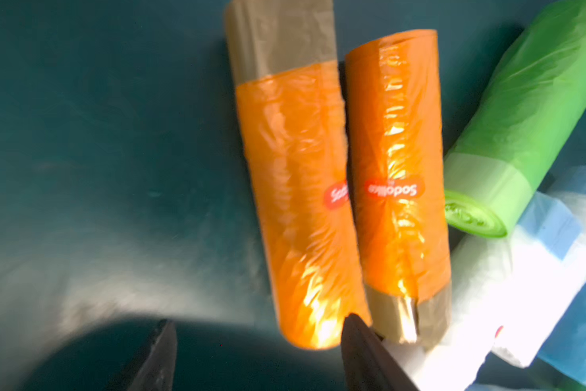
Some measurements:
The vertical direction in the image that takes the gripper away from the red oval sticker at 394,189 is down.
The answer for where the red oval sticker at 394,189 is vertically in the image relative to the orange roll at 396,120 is down.
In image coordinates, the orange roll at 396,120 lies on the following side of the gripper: right.
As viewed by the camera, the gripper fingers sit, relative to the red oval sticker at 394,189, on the left.
